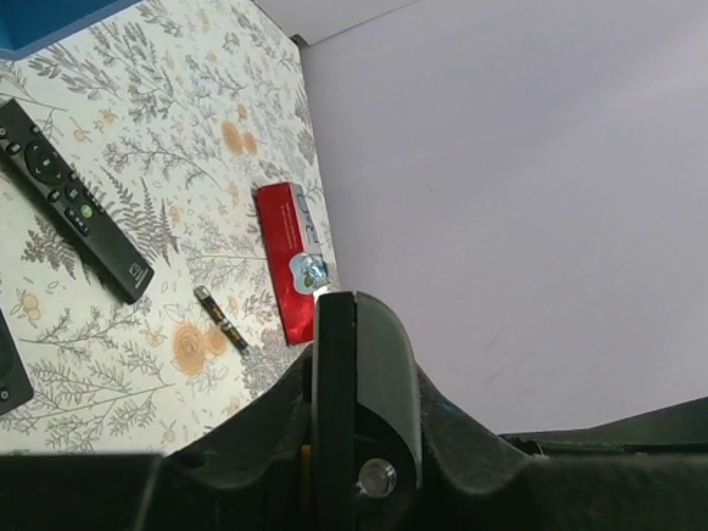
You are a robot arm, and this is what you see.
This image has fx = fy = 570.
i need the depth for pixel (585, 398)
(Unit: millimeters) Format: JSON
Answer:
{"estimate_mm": 747}
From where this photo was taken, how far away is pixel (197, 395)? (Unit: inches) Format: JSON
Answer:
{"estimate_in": 18.7}
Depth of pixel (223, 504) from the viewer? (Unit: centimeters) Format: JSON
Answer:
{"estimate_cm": 4.4}
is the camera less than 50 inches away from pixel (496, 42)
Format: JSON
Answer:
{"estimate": true}
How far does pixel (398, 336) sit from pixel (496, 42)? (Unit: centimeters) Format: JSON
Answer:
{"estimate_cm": 87.2}
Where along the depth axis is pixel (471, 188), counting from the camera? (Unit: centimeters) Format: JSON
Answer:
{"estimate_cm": 83.4}
